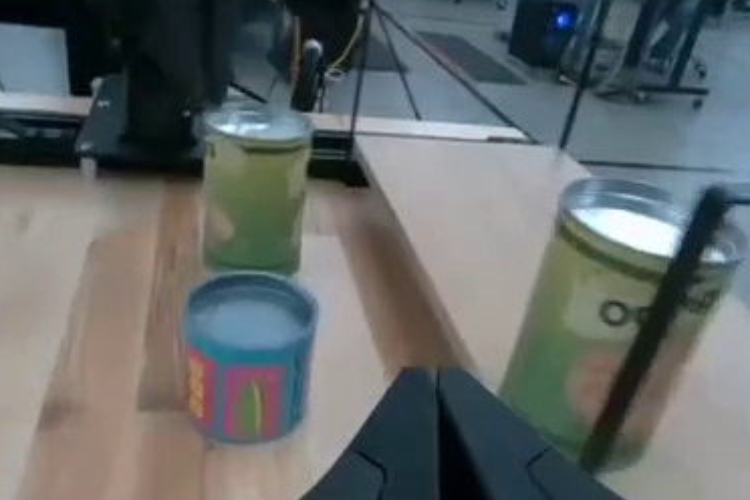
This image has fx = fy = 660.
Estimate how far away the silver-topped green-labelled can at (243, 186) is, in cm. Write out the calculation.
Physical span ≈ 6.3 cm
Endpoints: (204, 184), (304, 190)
Apparent span = sqrt((304 - 204)^2 + (190 - 184)^2) = 100 px
Distance = focal length * physical span / apparent span = 660 * 6.3 / 100 = 41.6 cm
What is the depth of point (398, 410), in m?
0.086
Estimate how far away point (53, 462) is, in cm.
28.9
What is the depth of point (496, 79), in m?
4.070
